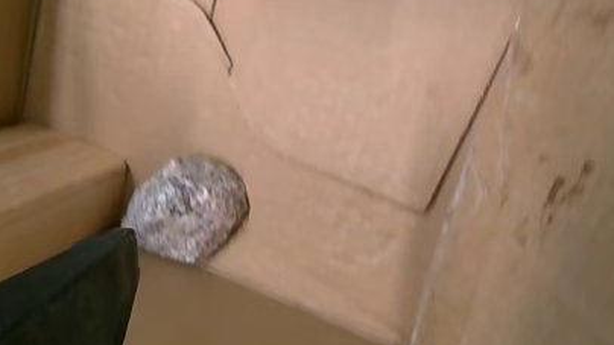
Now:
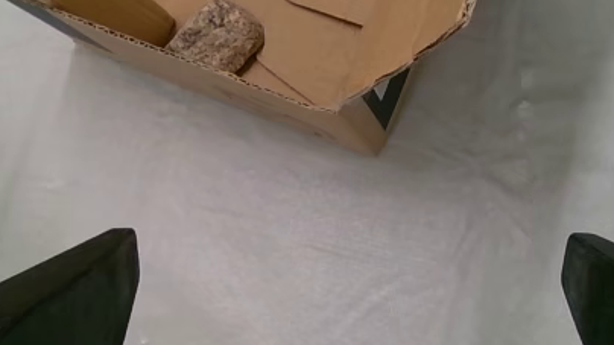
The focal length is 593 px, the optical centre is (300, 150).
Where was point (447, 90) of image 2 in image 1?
hidden
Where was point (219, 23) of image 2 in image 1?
[185, 210]
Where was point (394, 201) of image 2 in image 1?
out of view
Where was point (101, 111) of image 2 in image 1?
hidden
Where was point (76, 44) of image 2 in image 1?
hidden
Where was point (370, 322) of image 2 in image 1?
out of view
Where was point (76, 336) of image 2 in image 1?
on the gripper
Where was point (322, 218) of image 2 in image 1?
out of view
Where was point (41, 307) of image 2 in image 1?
on the gripper
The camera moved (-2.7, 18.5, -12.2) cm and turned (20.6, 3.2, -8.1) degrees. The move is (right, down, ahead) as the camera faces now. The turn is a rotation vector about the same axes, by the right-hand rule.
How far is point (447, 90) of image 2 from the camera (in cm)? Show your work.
Match in image 1: hidden, so can't triangulate
Depth ≈ 33.9 cm
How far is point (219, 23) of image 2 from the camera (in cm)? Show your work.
Match in image 1: (185, 210)
Lens distortion: small
Without the rotation = (185, 210) rotated by (-20.6, -3.2, 8.1) degrees = (111, 423)
Disparity in y = 423 - 23 = 400 px
Pixels from centre = 423 - 150 = 273 px
Depth = (focal length × move down - pixels from centre × move ahead) / disparity = (593 × 18.5 - 273 × (-12.2)) / 400 = (10970.5 - (-3330.6)) / 400 = 14301.1 / 400 = 35.8 cm
